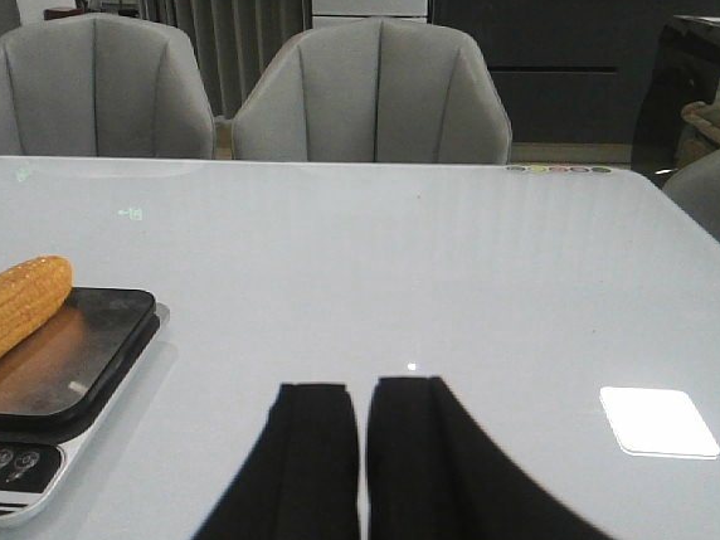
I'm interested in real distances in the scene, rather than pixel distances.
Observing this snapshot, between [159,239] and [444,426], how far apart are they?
590 mm

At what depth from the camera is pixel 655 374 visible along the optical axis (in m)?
0.449

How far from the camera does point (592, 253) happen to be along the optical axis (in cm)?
62.6

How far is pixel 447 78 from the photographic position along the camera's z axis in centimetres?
110.0

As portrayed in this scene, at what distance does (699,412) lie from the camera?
413 millimetres

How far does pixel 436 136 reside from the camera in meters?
1.128

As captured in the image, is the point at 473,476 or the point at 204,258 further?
the point at 204,258

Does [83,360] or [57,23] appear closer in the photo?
[83,360]

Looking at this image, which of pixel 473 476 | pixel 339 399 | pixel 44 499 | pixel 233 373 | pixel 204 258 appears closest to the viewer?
pixel 473 476

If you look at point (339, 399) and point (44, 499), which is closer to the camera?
point (339, 399)

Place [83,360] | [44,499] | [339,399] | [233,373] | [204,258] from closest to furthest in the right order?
[339,399], [44,499], [83,360], [233,373], [204,258]

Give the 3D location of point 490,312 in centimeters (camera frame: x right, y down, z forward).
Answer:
(10.9, 3.6, 52.1)

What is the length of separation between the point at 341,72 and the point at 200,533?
1.143 metres

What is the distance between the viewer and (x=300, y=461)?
0.295 feet

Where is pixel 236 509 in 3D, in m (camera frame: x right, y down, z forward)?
(-0.016, 0.030, 0.080)

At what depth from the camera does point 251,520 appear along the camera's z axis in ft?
0.254

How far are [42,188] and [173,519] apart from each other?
23.25 inches

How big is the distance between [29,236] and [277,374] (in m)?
0.371

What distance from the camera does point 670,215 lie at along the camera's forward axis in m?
0.721

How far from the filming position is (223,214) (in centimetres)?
70.5

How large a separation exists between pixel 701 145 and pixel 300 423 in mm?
1762

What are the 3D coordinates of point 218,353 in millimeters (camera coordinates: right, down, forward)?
(-105, 62, 461)

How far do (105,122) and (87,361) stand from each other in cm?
92.9
